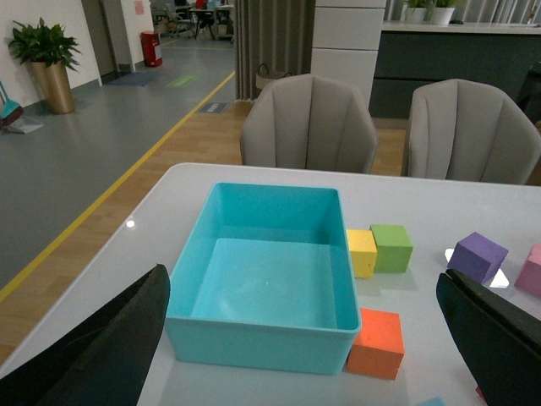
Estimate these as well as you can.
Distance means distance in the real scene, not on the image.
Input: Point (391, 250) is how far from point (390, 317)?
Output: ~150 millimeters
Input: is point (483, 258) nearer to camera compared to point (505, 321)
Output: No
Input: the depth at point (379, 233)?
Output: ~587 millimeters
